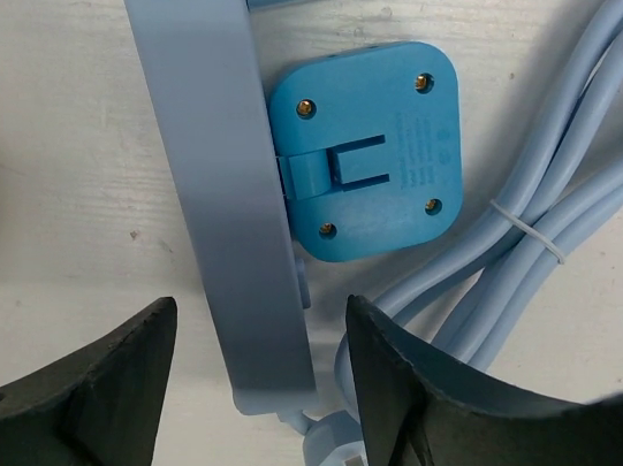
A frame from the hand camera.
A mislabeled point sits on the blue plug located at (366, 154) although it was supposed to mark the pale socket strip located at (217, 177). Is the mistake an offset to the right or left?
right
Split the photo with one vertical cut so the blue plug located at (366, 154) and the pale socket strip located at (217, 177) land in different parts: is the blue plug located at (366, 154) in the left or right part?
right
